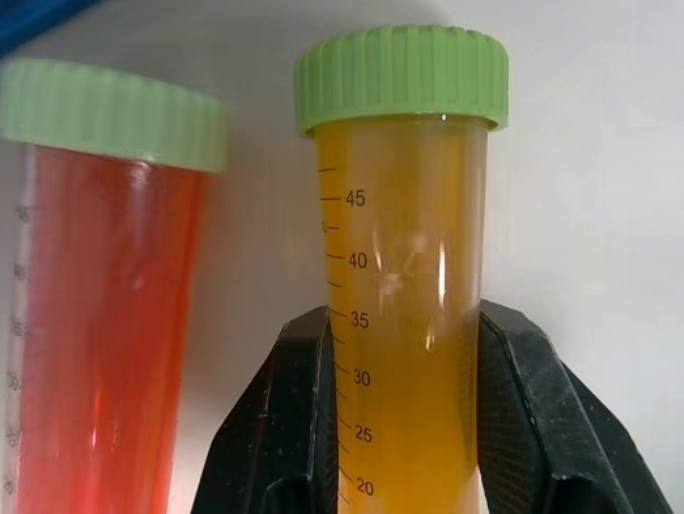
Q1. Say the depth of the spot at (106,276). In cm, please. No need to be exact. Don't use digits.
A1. nine centimetres

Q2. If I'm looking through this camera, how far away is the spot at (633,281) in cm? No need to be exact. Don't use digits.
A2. ten centimetres

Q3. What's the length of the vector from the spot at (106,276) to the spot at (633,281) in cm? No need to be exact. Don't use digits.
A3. ten centimetres

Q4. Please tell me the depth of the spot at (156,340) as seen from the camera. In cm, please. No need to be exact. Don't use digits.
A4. ten centimetres

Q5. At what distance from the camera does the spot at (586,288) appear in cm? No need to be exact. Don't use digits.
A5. ten centimetres

